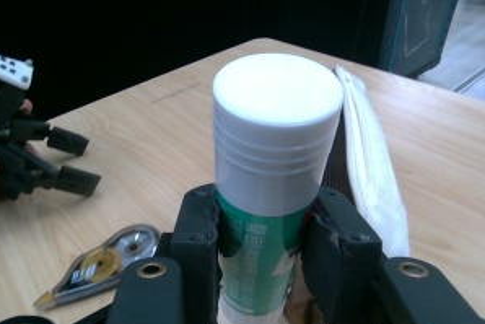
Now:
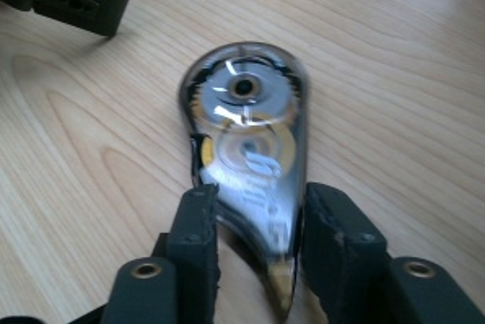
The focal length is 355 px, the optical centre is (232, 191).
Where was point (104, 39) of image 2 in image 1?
[85, 198]
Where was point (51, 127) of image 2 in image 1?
[50, 243]
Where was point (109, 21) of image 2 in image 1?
[90, 189]
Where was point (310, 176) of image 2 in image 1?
hidden
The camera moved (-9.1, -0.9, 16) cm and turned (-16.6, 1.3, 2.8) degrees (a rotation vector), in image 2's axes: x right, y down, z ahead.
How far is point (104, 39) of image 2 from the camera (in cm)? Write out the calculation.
Match in image 1: (85, 198)
Lens distortion: small
Without the rotation = (85, 198) rotated by (16.6, -1.3, -2.8) degrees = (68, 100)
Disparity in y = 100 - 39 = 61 px
Pixels from centre = 100 - 191 = -91 px
Depth = (focal length * move down - pixels from centre * move ahead) / disparity = (355 * (-0.9) - (-91) * 16) / 61 = (-319.5 - (-1456)) / 61 = 1136.5 / 61 = 18.6 cm
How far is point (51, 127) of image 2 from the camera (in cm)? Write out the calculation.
Match in image 1: (50, 243)
Lens distortion: small
Without the rotation = (50, 243) rotated by (16.6, -1.3, -2.8) degrees = (41, 149)
Disparity in y = 149 - 127 = 22 px
Pixels from centre = 149 - 191 = -42 px
Depth = (focal length * move down - pixels from centre * move ahead) / disparity = (355 * (-0.9) - (-42) * 16) / 22 = (-319.5 - (-672)) / 22 = 352.5 / 22 = 16.0 cm
